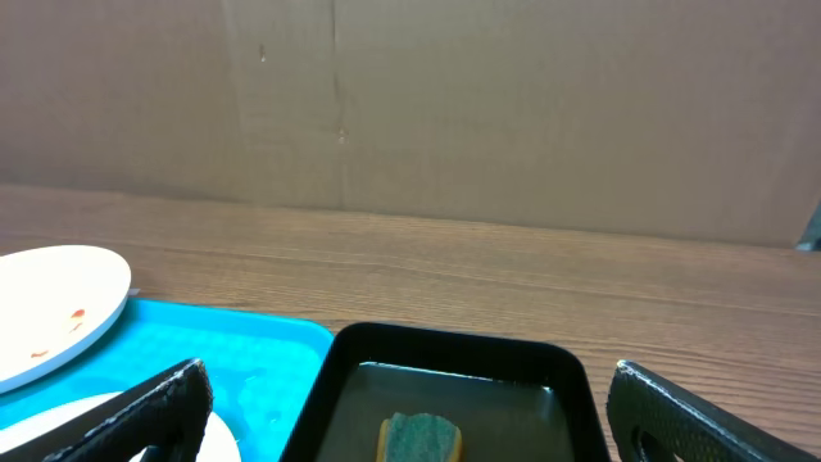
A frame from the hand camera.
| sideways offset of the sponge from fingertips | 8 mm right |
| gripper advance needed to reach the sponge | 107 mm |
